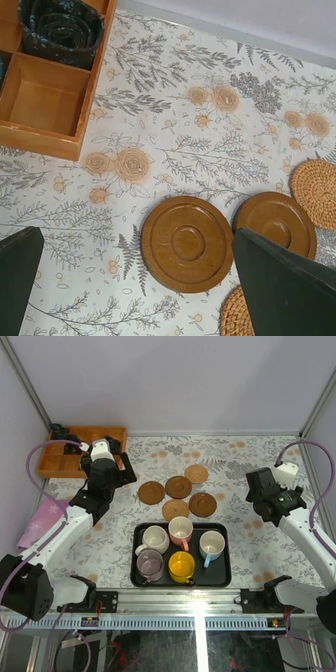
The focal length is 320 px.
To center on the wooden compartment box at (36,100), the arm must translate left.
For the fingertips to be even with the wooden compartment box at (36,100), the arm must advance 9.7 in.
